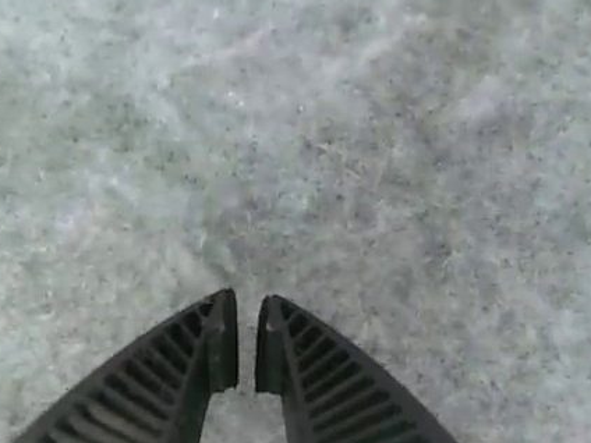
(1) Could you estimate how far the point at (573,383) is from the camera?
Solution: 5.9 inches.
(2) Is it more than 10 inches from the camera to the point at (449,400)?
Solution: No.
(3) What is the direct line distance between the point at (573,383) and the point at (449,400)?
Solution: 1.2 inches.
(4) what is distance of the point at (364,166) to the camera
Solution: 5.6 inches.
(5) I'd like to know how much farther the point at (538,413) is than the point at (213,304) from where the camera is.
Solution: 1.1 inches.
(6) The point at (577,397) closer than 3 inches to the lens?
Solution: No.
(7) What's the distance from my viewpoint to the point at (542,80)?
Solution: 5.9 inches.
